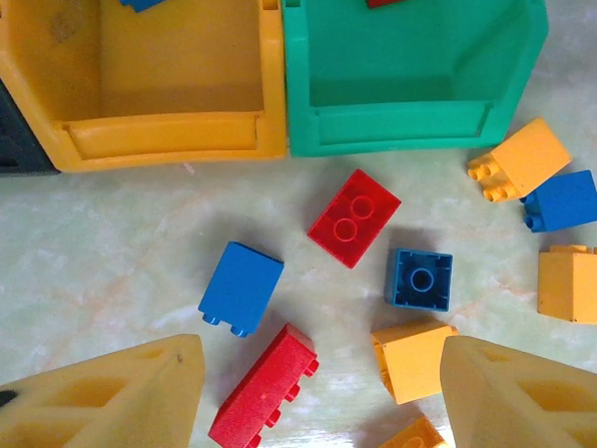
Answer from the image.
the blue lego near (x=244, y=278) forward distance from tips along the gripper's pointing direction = 3.6 inches
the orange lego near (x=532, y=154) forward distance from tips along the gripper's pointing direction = 5.6 inches
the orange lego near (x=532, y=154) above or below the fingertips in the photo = Above
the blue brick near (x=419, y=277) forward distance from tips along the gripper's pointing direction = 4.4 inches
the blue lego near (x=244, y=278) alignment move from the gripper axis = Left: 1.6 inches, down: 2.3 inches
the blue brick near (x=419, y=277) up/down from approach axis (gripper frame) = Down: 2.9 inches
